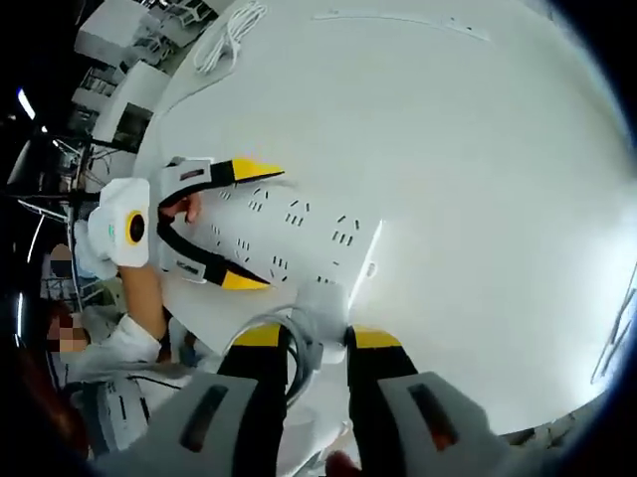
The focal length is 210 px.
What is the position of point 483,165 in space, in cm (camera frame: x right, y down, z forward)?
(16.0, -6.9, 14.7)

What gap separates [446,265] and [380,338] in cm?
11.2

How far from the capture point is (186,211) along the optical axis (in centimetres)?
21.8

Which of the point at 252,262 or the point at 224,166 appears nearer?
the point at 224,166

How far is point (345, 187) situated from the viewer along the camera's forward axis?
0.19 m

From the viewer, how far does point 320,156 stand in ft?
0.67

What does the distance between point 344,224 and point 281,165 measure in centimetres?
10.6

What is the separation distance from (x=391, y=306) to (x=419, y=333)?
41 mm

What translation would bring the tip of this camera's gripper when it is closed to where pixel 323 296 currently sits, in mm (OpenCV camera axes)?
(-7, -15, 9)

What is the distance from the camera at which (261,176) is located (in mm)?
190

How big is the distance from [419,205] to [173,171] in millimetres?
231

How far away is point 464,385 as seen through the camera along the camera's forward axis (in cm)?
14.4

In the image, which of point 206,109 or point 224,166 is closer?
point 224,166

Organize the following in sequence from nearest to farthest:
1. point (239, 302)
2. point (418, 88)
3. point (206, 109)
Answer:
point (418, 88), point (239, 302), point (206, 109)

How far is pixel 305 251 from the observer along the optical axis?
0.17 m

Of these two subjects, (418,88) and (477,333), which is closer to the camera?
(477,333)

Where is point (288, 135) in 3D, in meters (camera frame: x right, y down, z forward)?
(-0.034, -0.115, 0.217)

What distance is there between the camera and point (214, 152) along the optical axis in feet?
0.85

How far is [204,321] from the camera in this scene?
0.853ft

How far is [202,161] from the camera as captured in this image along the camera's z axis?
0.17 m

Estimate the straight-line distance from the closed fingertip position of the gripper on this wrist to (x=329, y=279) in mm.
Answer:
42

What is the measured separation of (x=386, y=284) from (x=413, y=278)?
0.083ft

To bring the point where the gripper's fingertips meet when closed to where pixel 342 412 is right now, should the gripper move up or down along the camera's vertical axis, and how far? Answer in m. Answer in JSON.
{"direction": "down", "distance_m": 0.161}

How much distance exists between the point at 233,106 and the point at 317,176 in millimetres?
190

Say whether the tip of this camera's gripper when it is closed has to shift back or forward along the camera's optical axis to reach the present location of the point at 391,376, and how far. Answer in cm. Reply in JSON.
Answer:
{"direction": "back", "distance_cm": 6.6}

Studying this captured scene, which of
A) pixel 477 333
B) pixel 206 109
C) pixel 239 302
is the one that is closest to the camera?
pixel 477 333

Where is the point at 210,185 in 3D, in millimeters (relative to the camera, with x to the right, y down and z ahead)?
(-101, -49, 176)
